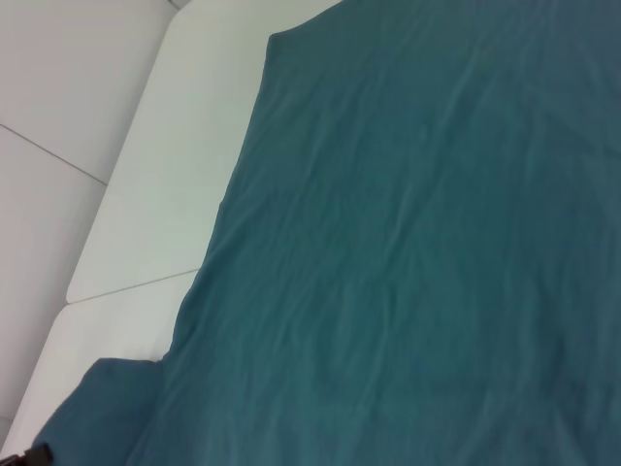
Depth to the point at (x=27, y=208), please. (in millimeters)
852 mm.
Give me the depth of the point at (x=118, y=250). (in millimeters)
786 mm.
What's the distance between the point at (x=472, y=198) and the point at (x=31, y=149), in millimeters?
700 mm.
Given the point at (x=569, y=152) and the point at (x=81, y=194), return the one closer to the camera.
The point at (x=569, y=152).
